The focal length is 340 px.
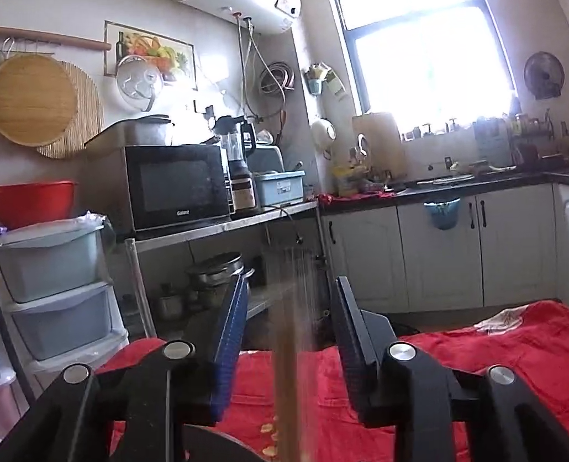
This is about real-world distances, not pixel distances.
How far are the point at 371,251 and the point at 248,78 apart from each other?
1.312 meters

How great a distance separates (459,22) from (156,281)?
8.128 feet

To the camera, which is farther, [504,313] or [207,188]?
[207,188]

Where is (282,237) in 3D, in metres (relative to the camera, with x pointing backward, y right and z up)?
(-2.061, -0.012, -0.040)

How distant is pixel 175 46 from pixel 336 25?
4.301 ft

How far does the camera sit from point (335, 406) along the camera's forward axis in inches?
14.51

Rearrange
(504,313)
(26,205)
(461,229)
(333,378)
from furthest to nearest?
(461,229), (26,205), (504,313), (333,378)

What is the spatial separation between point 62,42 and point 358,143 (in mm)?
1680

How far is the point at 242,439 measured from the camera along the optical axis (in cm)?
33.0

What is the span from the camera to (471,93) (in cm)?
187.9

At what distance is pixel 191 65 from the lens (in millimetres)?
1647

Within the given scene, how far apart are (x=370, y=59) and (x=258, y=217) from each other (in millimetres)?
1647

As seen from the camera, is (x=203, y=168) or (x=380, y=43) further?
(x=380, y=43)

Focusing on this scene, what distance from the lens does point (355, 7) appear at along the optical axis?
2210mm

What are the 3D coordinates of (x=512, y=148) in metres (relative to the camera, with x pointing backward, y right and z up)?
(-1.689, 1.400, 0.480)

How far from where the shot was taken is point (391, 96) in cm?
219.1

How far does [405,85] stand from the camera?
2128 millimetres

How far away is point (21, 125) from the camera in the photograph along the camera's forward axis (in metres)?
0.858

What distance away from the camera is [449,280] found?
159.2 cm

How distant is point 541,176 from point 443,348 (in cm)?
134.4

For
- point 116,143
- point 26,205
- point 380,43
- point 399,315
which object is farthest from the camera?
point 380,43

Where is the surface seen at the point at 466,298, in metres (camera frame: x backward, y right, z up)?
(-1.567, 0.944, -0.370)

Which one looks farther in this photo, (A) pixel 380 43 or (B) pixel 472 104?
(A) pixel 380 43
